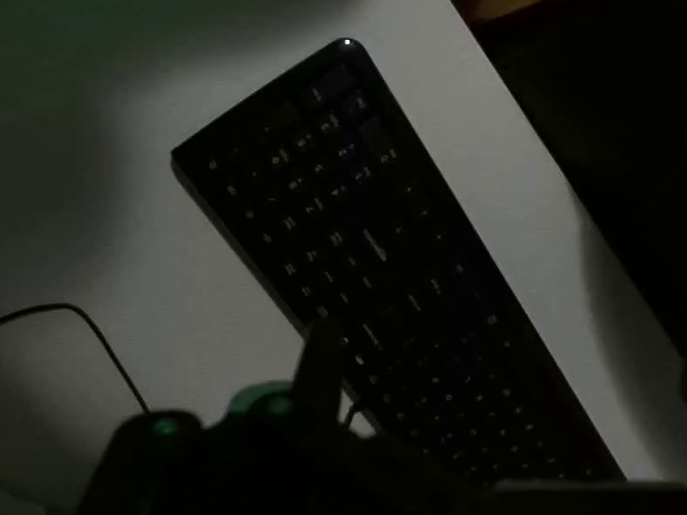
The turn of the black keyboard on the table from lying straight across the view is 56°.
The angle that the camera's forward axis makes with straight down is 20°.
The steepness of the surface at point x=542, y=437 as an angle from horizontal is 4°.
